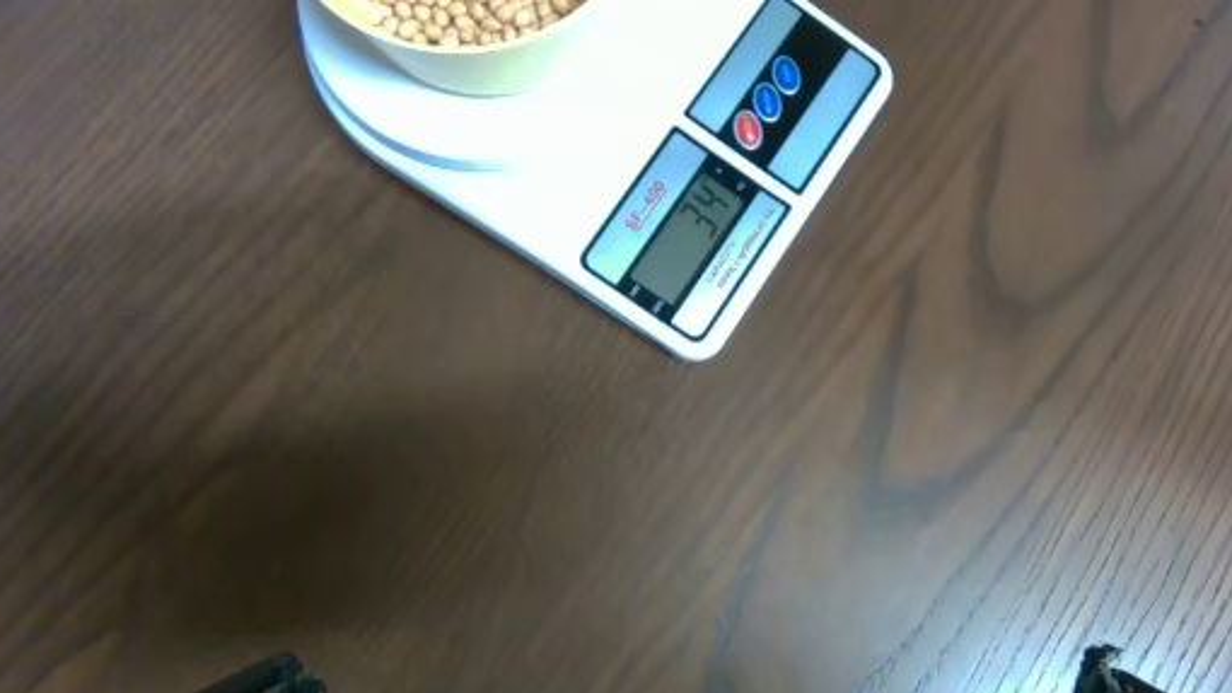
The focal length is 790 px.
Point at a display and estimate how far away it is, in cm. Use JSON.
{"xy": [704, 216], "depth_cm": 30.3}
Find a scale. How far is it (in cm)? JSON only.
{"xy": [643, 172], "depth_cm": 30.1}
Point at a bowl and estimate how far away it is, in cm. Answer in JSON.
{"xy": [479, 71], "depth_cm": 25.1}
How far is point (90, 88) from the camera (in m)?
0.320
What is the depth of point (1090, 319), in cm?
32.3
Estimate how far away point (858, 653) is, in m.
0.296
